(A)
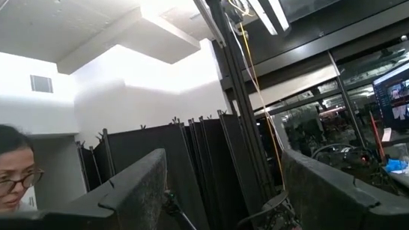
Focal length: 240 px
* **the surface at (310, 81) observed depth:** 10.9 ft.
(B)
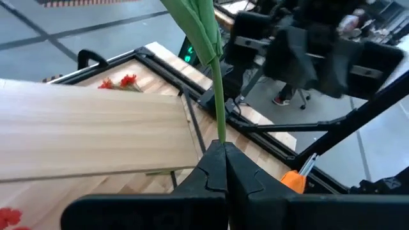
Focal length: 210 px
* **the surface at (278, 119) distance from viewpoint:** 7.9 ft.
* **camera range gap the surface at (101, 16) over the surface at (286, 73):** 7.7 ft.
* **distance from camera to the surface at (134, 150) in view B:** 1.3 ft.
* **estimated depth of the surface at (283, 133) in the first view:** 11.7 ft.
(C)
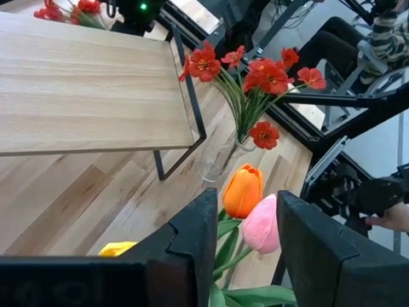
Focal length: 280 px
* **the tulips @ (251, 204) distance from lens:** 0.7 ft.
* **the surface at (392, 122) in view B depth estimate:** 13.2 ft.
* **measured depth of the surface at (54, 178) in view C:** 1.5 ft.
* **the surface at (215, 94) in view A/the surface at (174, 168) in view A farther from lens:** The surface at (215, 94) in view A.
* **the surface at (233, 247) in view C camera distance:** 0.8 ft.
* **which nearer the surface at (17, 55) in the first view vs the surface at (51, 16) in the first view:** The surface at (51, 16) in the first view.
